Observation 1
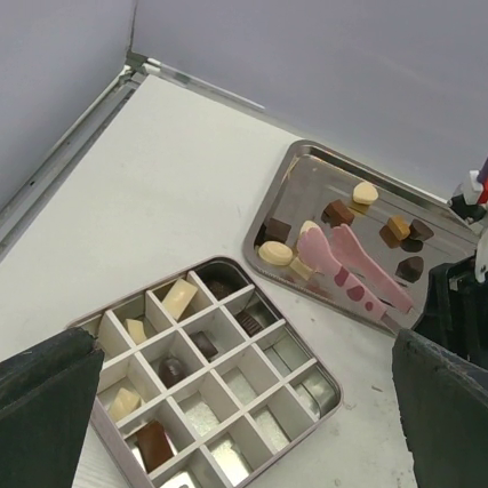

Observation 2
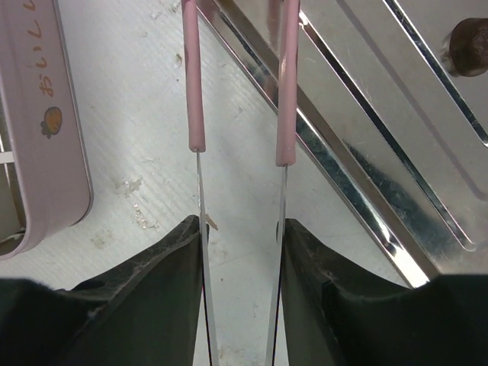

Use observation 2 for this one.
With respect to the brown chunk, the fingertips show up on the left side of the frame.
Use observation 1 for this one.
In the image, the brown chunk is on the left.
